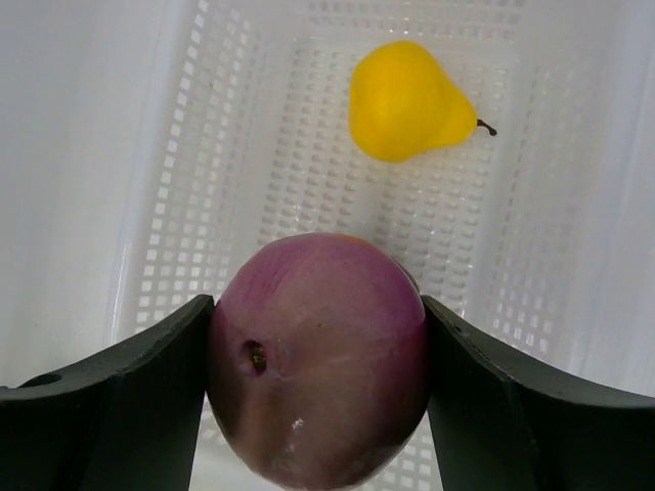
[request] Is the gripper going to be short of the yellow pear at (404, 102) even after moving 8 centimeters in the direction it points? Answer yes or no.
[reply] Yes
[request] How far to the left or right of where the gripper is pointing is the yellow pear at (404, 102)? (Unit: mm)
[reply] Right 51 millimeters
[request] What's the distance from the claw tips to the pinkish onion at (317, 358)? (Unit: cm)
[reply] Approximately 4.8 centimeters
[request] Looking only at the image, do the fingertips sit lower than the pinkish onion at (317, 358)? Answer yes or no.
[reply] No
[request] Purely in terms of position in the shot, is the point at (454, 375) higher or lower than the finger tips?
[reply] Lower
